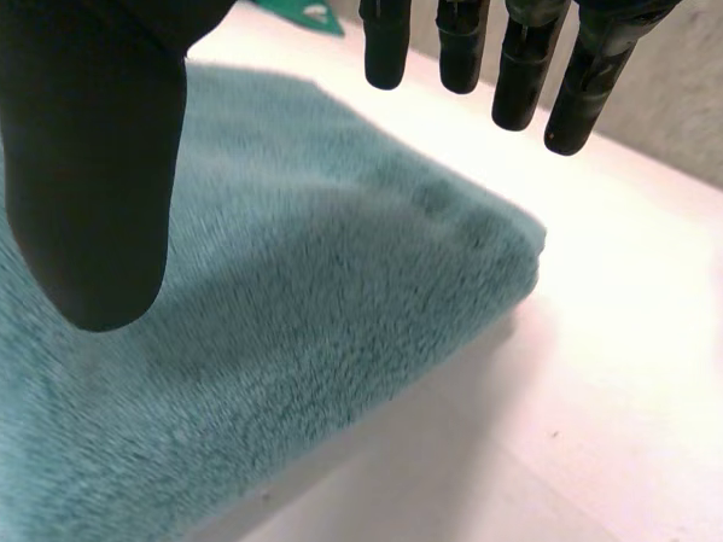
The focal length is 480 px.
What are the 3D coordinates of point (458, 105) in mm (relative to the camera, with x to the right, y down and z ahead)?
(111, -190, 542)

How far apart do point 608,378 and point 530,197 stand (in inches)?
7.26

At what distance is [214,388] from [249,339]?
0.77 inches

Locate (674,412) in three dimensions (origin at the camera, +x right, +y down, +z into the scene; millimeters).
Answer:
(143, 65, 215)

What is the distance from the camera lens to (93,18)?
0.06 m

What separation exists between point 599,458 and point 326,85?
0.41m

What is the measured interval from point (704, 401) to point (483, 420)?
125 millimetres

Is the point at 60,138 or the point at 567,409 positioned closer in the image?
the point at 60,138

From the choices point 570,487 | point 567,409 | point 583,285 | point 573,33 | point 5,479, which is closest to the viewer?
point 5,479

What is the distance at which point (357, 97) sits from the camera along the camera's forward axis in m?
0.47

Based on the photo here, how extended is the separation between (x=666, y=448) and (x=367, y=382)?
134 millimetres

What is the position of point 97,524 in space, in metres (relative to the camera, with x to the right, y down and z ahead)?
(-0.068, 0.065, 0.123)

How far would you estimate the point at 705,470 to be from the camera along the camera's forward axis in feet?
0.63

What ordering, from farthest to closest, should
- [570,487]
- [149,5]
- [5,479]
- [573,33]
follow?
[573,33] → [570,487] → [5,479] → [149,5]

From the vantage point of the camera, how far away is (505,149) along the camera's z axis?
17.92 inches

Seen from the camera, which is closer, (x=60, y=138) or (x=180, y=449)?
(x=60, y=138)

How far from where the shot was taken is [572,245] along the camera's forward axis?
1.060ft

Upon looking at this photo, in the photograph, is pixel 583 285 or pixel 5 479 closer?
pixel 5 479

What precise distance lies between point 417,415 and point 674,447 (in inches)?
4.49

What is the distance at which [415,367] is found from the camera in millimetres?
177

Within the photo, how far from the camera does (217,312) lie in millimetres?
167

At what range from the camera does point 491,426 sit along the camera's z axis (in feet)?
0.60

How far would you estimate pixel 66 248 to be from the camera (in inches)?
2.95
